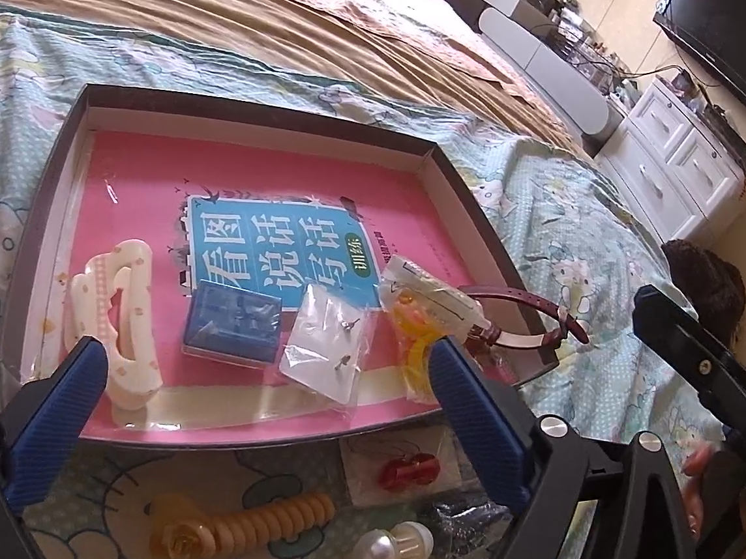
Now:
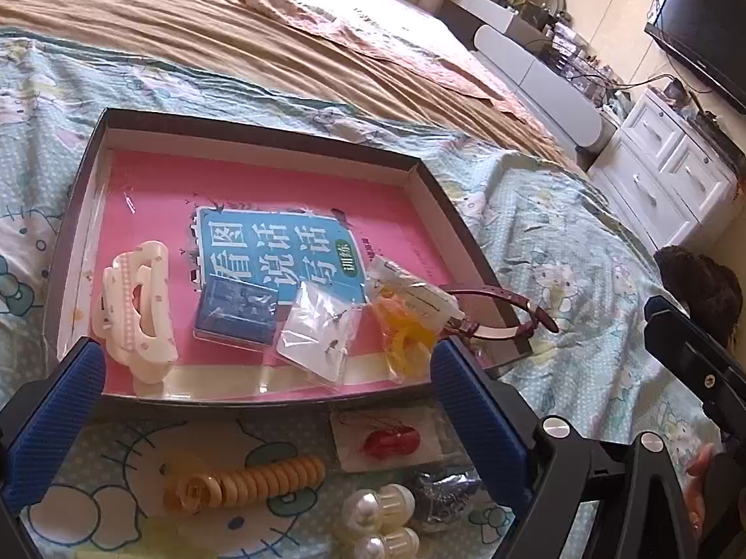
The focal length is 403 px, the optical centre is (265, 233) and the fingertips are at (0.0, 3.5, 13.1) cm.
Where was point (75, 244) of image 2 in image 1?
[45, 242]
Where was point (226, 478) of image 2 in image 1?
[220, 524]
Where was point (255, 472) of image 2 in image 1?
[253, 515]
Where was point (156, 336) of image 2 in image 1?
[136, 359]
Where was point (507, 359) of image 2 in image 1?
[532, 371]
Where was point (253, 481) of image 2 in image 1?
[252, 526]
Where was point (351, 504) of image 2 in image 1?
[364, 547]
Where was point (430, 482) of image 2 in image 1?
[449, 515]
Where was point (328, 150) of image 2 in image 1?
[336, 132]
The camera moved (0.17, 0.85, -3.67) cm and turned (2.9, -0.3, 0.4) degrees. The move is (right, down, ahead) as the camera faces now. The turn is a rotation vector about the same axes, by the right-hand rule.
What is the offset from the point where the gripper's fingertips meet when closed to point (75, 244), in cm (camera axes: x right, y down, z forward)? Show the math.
Match in image 1: (45, 242)
Lens distortion: too large to triangulate
Depth ≈ 21.6 cm
Right of the camera ≈ -11.1 cm
Down from the camera ≈ 0.6 cm
Offset = (right, down, depth) − fingertips = (-11.1, 0.6, 21.6) − (0.0, 3.5, 13.1) = (-11.1, -2.9, 8.5) cm
Between the fingers? no
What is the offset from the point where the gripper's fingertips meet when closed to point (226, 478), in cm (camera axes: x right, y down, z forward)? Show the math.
Match in image 1: (220, 524)
Lens distortion: too large to triangulate
Depth ≈ 15.2 cm
Right of the camera ≈ -1.7 cm
Down from the camera ≈ 10.7 cm
Offset = (right, down, depth) − fingertips = (-1.7, 10.7, 15.2) − (0.0, 3.5, 13.1) = (-1.7, 7.2, 2.1) cm
Between the fingers? no
